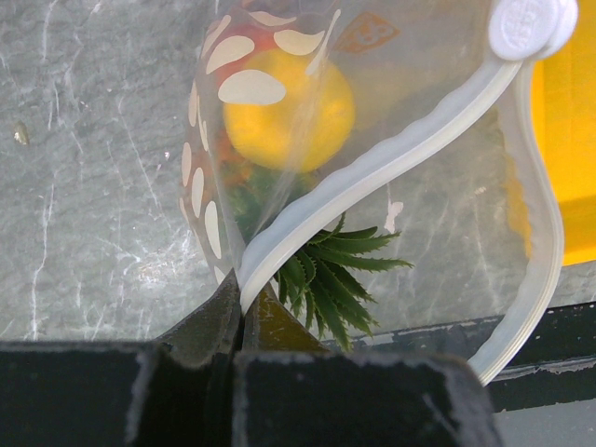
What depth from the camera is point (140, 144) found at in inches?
13.66

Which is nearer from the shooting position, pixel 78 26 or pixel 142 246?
pixel 78 26

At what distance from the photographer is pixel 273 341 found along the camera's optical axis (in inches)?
3.17

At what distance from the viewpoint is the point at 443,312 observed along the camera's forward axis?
416mm

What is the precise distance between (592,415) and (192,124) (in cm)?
52.4

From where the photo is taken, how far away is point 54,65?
32.3 centimetres

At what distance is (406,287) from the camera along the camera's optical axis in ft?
1.329

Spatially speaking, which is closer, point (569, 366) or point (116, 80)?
point (116, 80)

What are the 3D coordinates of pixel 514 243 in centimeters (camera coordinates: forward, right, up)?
(40.1, 20.7, -1.9)

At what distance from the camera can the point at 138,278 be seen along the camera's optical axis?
0.382 meters

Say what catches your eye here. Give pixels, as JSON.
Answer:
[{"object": "yellow round fruit", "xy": [288, 113]}, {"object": "whitish zipper", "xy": [367, 171]}]

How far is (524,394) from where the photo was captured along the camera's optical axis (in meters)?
0.447

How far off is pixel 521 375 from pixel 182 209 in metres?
0.391

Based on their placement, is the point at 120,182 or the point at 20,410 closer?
the point at 20,410

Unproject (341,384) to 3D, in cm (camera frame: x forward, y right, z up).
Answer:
(3.3, 0.3, -1.3)

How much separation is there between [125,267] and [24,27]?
0.223m

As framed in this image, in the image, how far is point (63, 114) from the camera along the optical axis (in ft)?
1.097

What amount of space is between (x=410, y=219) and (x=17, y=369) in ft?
1.236
